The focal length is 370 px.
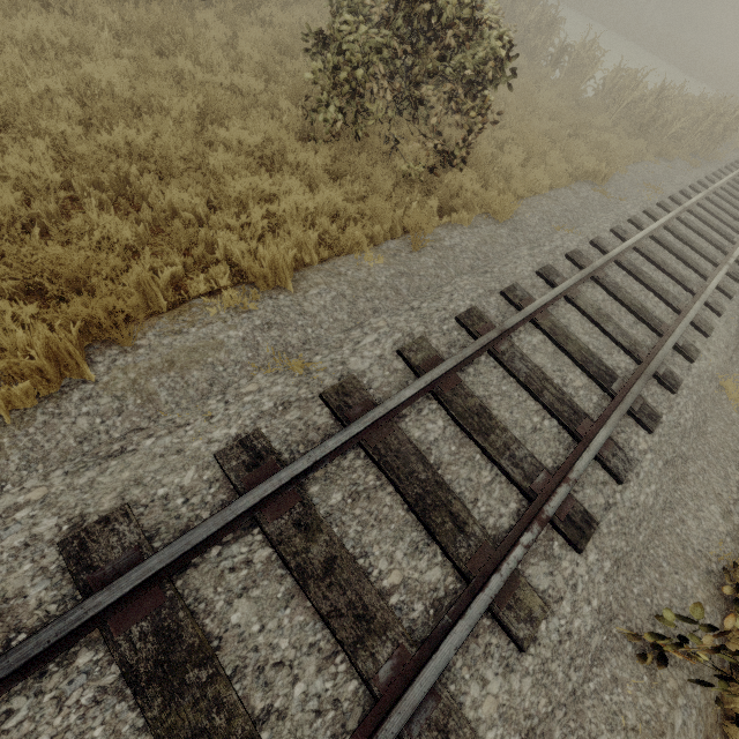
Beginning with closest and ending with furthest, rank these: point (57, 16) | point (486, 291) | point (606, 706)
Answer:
point (606, 706), point (486, 291), point (57, 16)

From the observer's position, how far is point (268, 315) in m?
3.91

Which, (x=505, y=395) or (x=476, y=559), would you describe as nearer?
(x=476, y=559)

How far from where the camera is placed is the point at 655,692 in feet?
9.76

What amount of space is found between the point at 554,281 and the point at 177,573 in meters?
5.78

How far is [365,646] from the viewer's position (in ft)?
7.89

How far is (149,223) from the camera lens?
4793mm

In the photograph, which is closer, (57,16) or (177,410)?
(177,410)

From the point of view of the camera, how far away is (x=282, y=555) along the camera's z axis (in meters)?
2.54

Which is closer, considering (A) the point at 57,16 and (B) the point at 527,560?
(B) the point at 527,560

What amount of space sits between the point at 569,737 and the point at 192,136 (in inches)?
309

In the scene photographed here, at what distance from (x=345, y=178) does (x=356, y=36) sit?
189 centimetres

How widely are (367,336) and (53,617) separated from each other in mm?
3152

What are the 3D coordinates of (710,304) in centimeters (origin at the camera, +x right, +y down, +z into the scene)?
(624, -119, 675)

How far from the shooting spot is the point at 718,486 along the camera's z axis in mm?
4496

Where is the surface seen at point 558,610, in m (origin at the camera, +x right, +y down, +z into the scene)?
(1.51, 1.93, 2.96)

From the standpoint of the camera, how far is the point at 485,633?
2.71 meters

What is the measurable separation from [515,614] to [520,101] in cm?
1345

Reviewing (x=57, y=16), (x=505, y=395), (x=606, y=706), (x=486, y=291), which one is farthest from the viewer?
(x=57, y=16)

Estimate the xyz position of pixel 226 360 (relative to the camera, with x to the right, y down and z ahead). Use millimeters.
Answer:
(-1340, -81, 3473)

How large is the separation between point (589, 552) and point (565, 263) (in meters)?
4.58

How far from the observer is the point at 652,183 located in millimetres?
10492

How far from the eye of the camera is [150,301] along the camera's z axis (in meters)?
3.93
